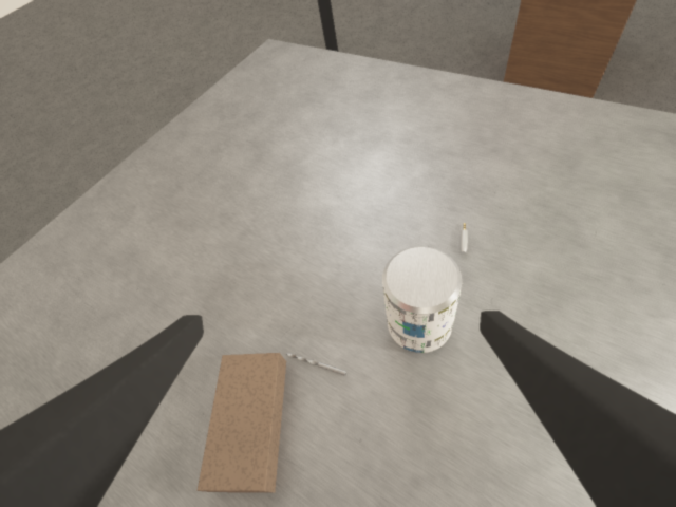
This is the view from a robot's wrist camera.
- the plug located at [464, 240] distance from viewpoint: 49.0 centimeters
- the can located at [420, 297] distance from viewpoint: 34.4 centimeters
- the spot at pixel [404, 151] distance from viewpoint: 61.3 centimeters
